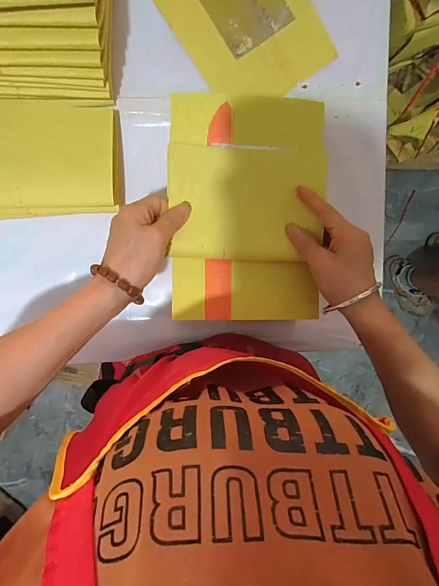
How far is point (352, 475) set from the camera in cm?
16.7

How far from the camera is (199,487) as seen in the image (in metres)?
0.154

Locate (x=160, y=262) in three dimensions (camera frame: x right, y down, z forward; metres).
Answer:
(-0.053, -0.028, 0.302)

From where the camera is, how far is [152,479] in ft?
0.509

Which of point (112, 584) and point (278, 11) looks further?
point (278, 11)

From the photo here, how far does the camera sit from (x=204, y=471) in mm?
159

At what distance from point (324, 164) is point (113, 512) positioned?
1.077 feet

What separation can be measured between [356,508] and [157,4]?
1.690 feet

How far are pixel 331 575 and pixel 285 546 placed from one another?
2.0cm

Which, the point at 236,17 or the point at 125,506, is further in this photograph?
the point at 236,17

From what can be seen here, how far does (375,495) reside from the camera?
16.0 cm

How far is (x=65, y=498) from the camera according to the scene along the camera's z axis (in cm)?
17.3

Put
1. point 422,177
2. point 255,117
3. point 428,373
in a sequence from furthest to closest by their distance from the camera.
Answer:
point 422,177 → point 255,117 → point 428,373

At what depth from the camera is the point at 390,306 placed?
56.97 inches

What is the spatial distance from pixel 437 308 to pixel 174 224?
1.449 m

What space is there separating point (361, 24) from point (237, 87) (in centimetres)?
16.9

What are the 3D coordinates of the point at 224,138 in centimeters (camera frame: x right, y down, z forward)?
(0.5, -15.8, 34.1)

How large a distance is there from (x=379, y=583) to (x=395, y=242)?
150.3cm

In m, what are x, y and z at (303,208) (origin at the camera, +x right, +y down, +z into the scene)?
(0.086, -0.087, 0.343)

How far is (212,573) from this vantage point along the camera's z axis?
0.438 ft

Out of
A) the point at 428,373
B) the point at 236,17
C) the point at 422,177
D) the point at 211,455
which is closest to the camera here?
the point at 211,455

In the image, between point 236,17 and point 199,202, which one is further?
point 236,17

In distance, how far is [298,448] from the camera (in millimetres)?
174
